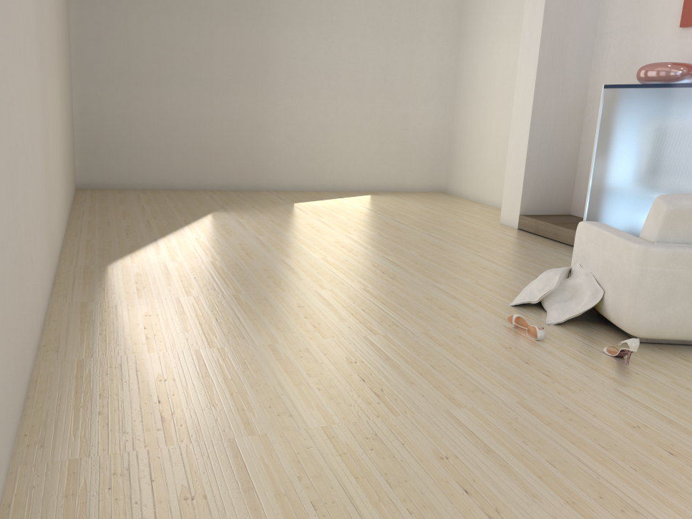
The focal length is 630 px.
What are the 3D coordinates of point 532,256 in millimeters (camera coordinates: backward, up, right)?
(-5740, 26, 1690)

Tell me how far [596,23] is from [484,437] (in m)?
5.88

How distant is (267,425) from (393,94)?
25.3 feet

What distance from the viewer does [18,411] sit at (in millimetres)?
2319

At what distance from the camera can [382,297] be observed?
13.8ft

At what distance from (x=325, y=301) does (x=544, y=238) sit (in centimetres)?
348

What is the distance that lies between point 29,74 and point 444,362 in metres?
2.46

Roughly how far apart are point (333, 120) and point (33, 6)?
6.09 meters

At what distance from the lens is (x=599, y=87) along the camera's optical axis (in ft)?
22.5

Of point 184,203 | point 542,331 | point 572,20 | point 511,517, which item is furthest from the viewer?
point 184,203

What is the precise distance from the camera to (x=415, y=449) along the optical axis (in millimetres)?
2331

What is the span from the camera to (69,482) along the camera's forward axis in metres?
2.02

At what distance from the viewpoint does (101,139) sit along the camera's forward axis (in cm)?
817

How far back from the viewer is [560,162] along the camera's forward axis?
23.3ft

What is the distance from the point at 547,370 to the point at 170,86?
6743 millimetres

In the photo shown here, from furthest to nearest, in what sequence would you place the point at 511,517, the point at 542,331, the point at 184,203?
the point at 184,203
the point at 542,331
the point at 511,517

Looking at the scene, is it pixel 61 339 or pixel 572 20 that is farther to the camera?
pixel 572 20

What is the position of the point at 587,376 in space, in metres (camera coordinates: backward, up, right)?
(-3.09, -0.57, 1.18)

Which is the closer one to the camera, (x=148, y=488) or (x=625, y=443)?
(x=148, y=488)

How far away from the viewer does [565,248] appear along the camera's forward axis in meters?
6.22

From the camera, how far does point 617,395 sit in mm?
2902

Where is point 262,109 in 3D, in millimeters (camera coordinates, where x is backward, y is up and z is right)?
(-8799, 2084, -1161)
